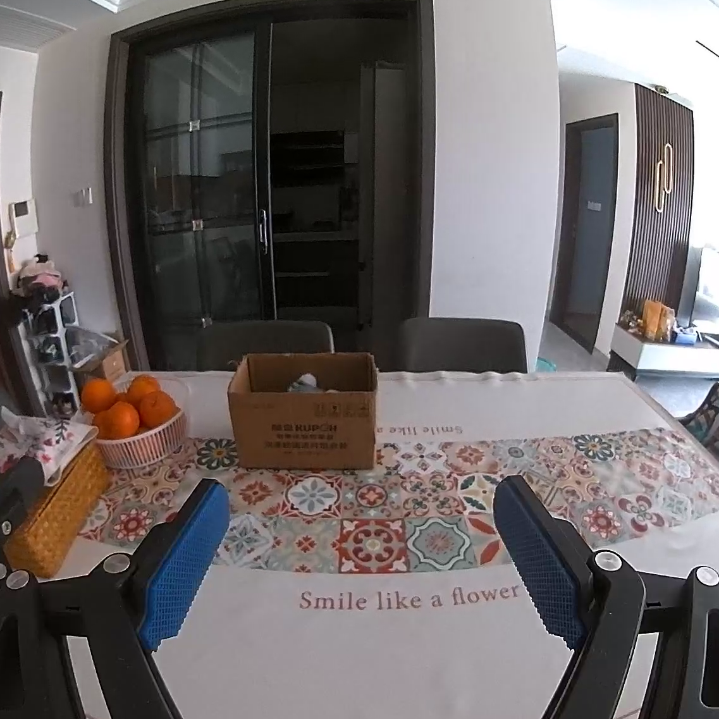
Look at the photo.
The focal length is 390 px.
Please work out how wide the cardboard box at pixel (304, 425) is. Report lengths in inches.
About 9.0 in.
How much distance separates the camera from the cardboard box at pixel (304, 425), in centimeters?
It's 59.9 cm away.
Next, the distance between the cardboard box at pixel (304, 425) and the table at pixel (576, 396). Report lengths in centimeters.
roughly 68.2 cm
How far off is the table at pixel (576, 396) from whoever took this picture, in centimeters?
86.8 cm from the camera.
